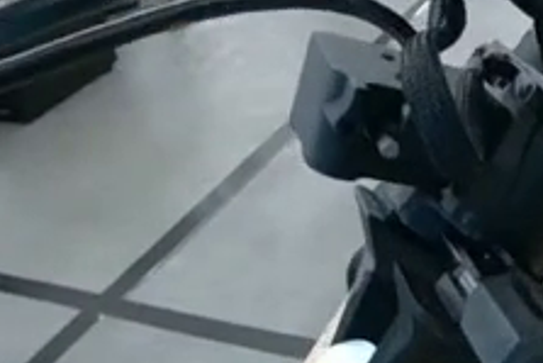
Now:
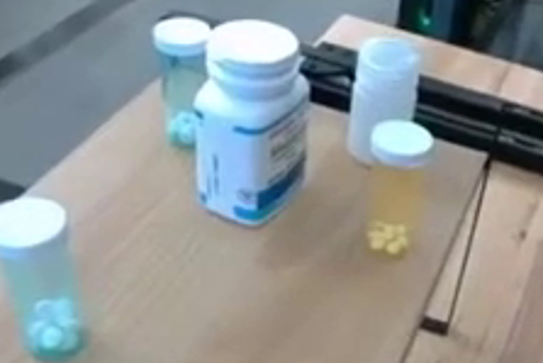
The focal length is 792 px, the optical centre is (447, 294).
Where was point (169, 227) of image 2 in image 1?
hidden
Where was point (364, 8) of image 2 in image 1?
hidden
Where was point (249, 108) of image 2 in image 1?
hidden
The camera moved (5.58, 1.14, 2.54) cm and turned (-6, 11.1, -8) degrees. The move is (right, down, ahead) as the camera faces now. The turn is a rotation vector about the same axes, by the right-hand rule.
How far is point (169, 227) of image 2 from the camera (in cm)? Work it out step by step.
Match in image 1: hidden, so can't triangulate
Depth by eye ~ 36.9 cm
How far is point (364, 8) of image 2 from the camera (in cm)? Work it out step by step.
Match in image 1: hidden, so can't triangulate
Depth by eye ~ 265.0 cm
